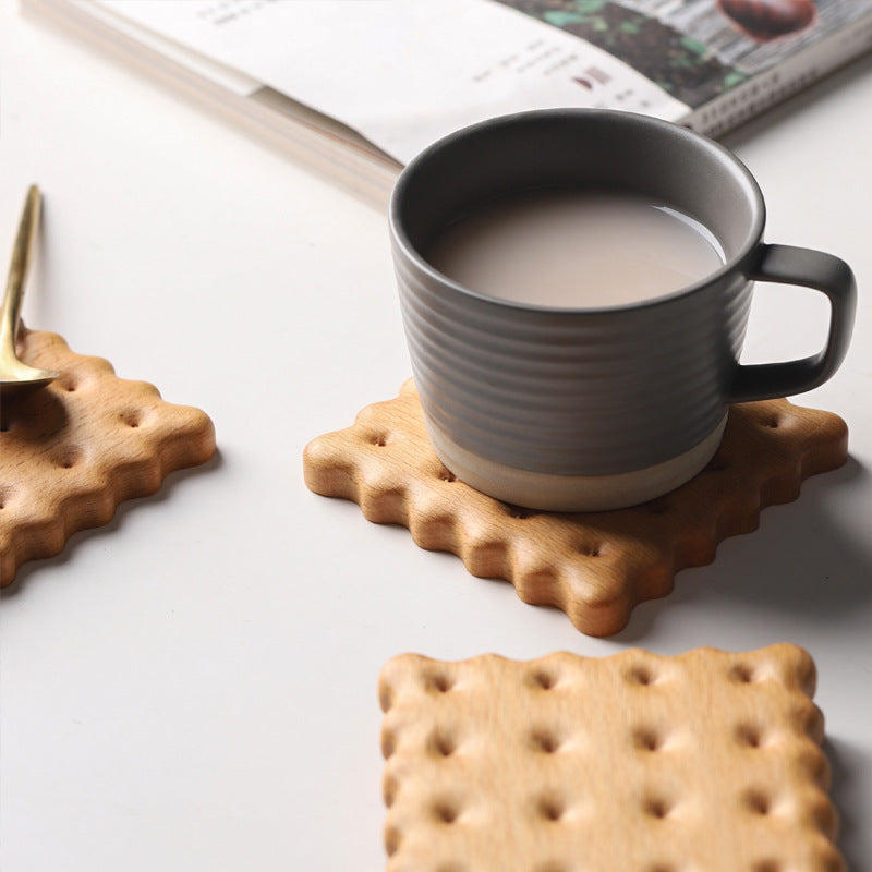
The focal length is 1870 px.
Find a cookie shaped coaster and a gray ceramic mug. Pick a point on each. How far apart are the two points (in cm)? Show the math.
Cookie shaped coaster: at (573, 542), depth ≈ 45.9 cm
Gray ceramic mug: at (593, 358), depth ≈ 42.3 cm
Difference across the image ≈ 4.4 cm
Depth difference = 45.9 − 42.3 = 3.6 cm
Distance = √(difference across the image² + depth difference²) = √(4.4² + 3.6²) = 5.7 cm
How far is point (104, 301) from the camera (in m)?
0.56
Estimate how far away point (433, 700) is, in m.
0.42
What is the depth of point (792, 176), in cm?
59.9
